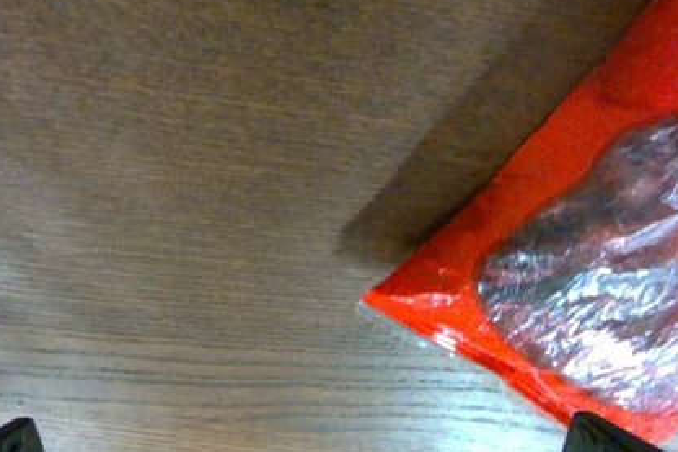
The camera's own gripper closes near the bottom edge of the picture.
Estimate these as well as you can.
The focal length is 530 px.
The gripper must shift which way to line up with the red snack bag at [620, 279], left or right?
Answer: right
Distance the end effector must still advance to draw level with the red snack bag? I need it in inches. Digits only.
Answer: 2.2
